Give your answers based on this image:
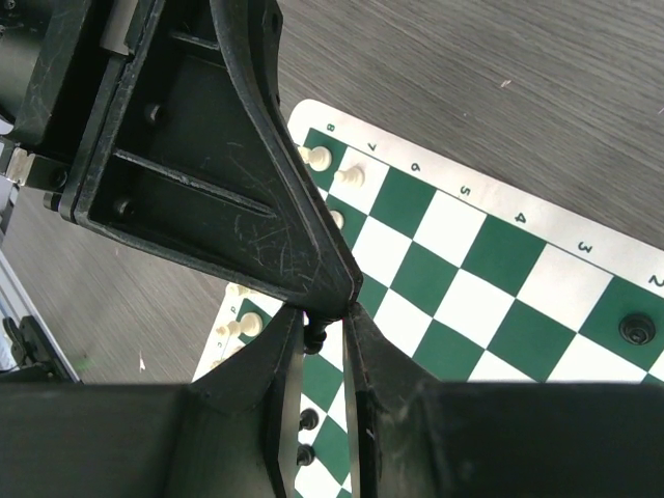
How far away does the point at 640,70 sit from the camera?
230 mm

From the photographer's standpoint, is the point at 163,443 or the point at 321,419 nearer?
the point at 163,443

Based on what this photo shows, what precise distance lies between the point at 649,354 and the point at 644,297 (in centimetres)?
3.0

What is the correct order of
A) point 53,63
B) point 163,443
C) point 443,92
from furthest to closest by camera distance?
point 443,92 → point 53,63 → point 163,443

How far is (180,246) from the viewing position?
0.435 feet

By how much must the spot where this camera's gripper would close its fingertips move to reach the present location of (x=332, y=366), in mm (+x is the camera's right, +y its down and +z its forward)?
(4, 68, 184)

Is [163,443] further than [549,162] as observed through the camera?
No

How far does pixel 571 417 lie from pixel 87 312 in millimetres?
566

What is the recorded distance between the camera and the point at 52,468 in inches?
1.19

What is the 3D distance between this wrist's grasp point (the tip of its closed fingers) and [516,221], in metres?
0.163

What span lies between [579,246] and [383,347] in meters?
0.193

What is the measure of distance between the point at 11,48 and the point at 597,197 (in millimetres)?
265

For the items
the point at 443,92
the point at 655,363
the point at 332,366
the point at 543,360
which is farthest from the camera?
the point at 332,366

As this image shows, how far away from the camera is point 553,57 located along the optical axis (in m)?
0.251

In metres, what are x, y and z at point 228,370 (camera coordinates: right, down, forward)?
(-0.020, 0.024, 0.086)

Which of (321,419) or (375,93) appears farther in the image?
(321,419)

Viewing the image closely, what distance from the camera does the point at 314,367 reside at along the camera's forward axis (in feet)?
1.120

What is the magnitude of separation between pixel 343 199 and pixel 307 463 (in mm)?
202

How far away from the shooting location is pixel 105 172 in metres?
0.123

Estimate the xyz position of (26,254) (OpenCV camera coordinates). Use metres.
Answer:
(-0.402, 0.008, 0.584)

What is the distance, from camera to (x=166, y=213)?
0.135 meters

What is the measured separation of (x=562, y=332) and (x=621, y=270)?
1.79 inches

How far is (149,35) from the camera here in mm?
122

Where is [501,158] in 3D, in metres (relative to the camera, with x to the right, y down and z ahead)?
(0.101, -0.054, 0.268)

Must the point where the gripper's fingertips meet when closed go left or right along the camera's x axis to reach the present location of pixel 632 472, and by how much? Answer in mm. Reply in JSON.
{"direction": "right", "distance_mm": 24}

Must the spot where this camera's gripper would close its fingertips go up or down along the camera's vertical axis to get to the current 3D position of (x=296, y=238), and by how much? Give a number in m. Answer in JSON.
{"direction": "up", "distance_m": 0.023}

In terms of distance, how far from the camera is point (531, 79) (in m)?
0.257
